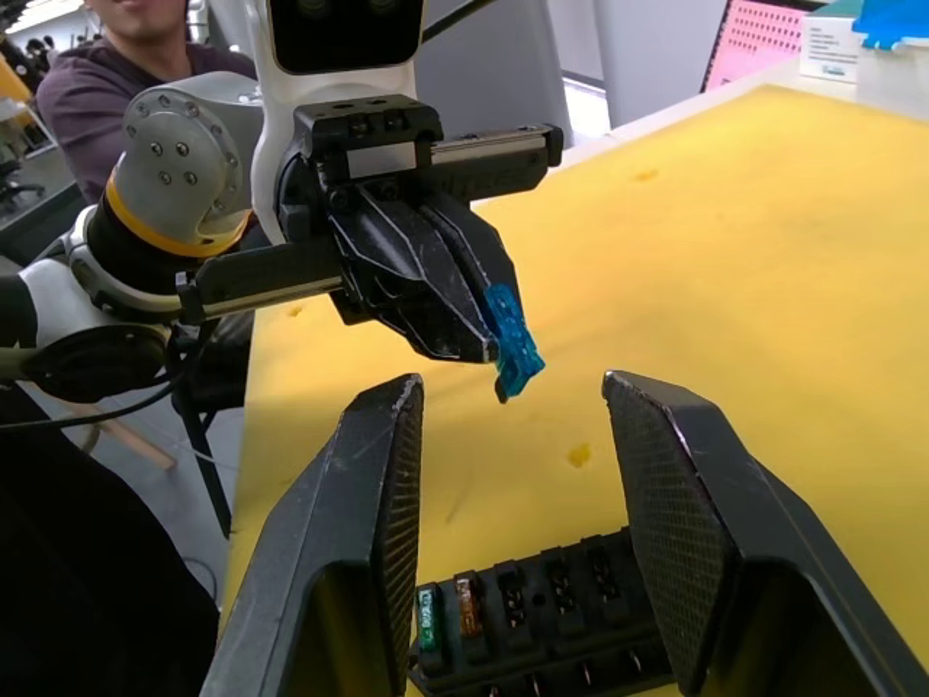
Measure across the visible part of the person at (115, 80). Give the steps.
Actual span: about 27.1 cm
Opposite edges: (52, 131), (188, 24)
Apparent span = sqrt((188 - 52)^2 + (131 - 24)^2) = 173 px
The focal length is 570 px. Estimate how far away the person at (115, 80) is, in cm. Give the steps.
Distance from the camera = focal length * actual span / apparent span = 570 * 27.1 / 173 = 89.3 cm
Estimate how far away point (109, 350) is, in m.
0.291
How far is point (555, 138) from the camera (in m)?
0.174
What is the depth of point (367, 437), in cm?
7.4
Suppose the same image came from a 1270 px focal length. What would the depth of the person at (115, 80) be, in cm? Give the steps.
Distance from the camera = focal length * actual span / apparent span = 1270 * 27.1 / 173 = 198.9 cm
